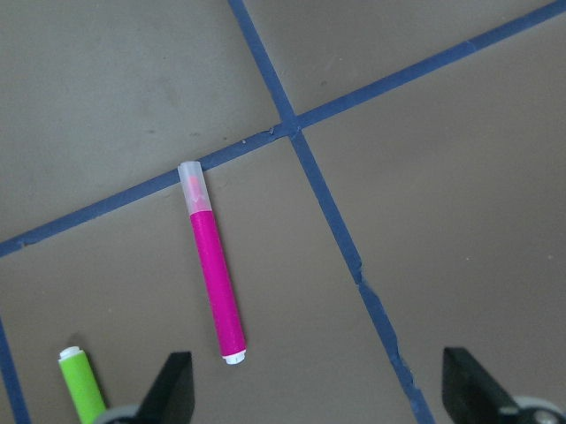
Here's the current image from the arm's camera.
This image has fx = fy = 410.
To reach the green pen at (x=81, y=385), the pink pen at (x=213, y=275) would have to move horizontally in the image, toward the left.
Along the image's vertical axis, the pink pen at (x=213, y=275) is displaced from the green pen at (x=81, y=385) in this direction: up.
